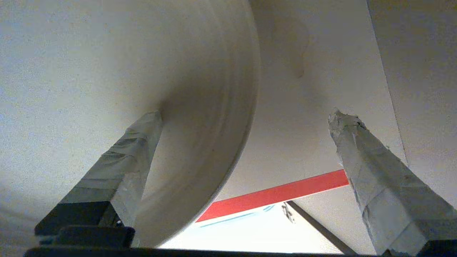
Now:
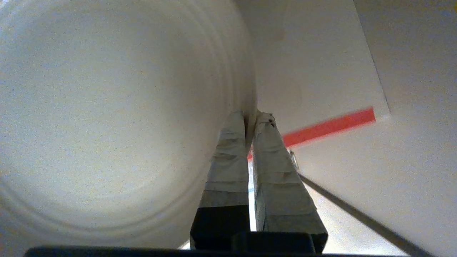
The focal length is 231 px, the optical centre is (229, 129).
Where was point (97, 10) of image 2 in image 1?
[97, 30]
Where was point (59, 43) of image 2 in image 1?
[49, 62]
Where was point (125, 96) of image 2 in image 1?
[119, 127]
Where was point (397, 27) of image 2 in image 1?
[425, 86]
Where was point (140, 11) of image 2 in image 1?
[145, 36]
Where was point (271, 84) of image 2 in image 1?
[282, 127]
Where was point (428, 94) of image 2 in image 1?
out of view
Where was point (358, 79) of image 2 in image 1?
[373, 129]
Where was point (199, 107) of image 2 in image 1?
[202, 146]
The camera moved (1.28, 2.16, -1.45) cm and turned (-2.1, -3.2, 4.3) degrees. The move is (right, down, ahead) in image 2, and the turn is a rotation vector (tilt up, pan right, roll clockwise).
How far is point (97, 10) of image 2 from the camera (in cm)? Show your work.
Same point in image 1: (97, 30)
Lens distortion: small
Without the rotation = (97, 30) rotated by (2.1, 3.2, -4.3) degrees = (105, 33)
Parallax in y = 33 − 10 = 23 px
Pixels from centre = 33 − 129 = -96 px
Depth = (focal length × move down − pixels from centre × move ahead) ÷ parallax = (231 × 2.16 − (-96) × (-1.45)) ÷ 23 = (498.96 − 139.2) ÷ 23 = 359.76 ÷ 23 = 15.6 cm
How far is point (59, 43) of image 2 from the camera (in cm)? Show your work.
Same point in image 1: (49, 62)
Lens distortion: small
Without the rotation = (49, 62) rotated by (2.1, 3.2, -4.3) degrees = (63, 69)
Parallax in y = 69 − 43 = 26 px
Pixels from centre = 69 − 129 = -60 px
Depth = (focal length × move down − pixels from centre × move ahead) ÷ parallax = (231 × 2.16 − (-60) × (-1.45)) ÷ 26 = (498.96 − 87) ÷ 26 = 411.96 ÷ 26 = 15.8 cm
